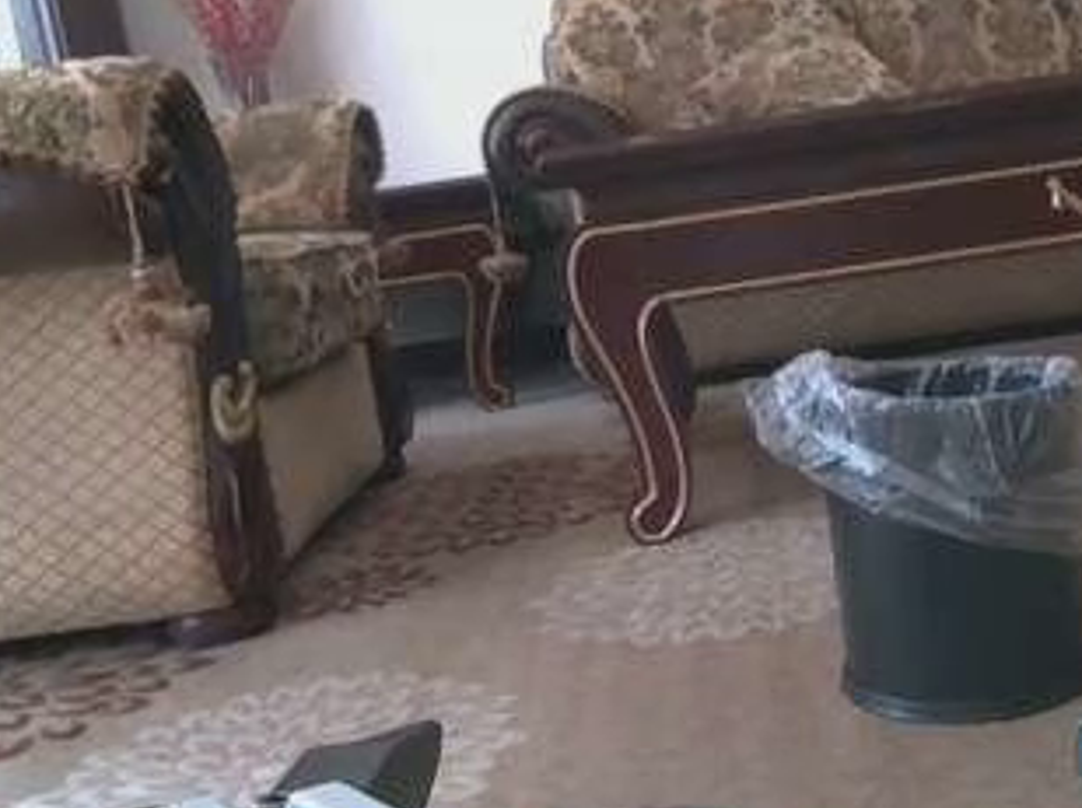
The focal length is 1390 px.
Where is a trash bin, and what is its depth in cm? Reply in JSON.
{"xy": [947, 463], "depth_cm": 107.5}
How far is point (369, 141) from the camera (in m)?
2.453
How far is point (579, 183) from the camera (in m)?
1.607
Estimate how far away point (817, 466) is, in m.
1.139
